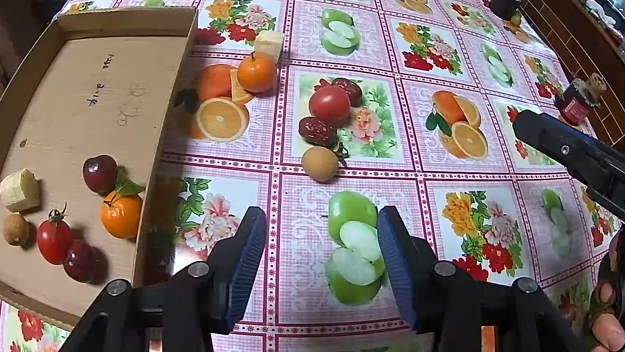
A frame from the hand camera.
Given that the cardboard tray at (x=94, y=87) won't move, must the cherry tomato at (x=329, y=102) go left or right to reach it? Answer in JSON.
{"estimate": "left"}

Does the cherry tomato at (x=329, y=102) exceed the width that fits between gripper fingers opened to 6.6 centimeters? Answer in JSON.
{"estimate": false}

